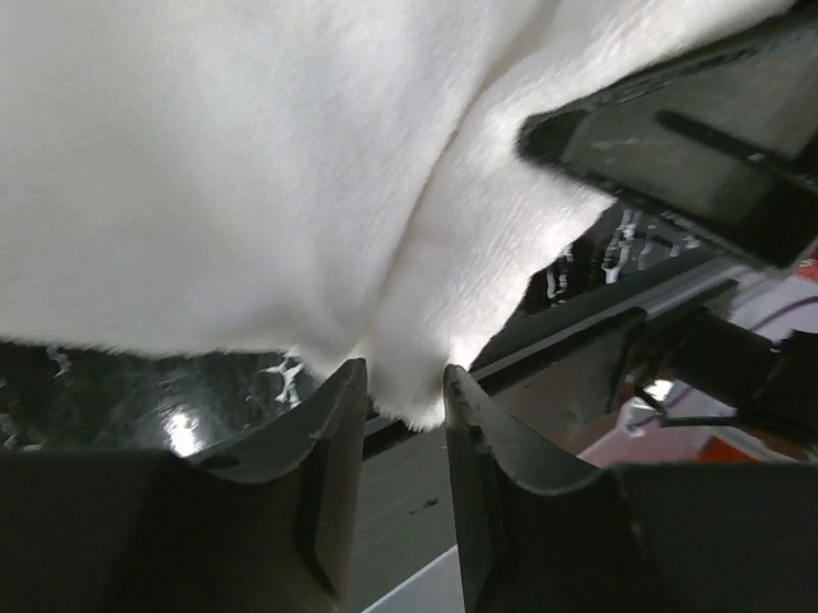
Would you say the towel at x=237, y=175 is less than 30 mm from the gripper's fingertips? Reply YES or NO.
NO
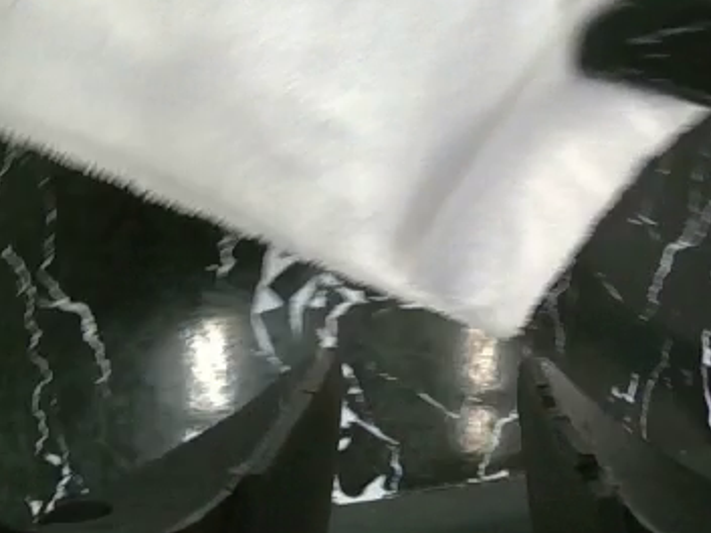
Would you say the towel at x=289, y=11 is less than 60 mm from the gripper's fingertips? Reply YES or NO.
NO
